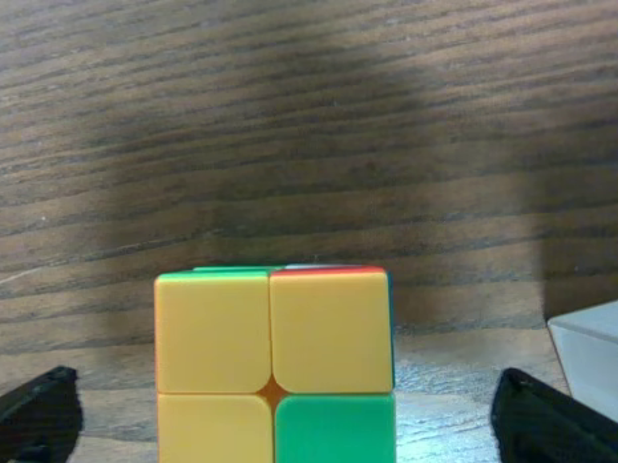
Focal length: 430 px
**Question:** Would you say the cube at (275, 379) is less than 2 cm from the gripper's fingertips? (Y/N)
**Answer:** Y

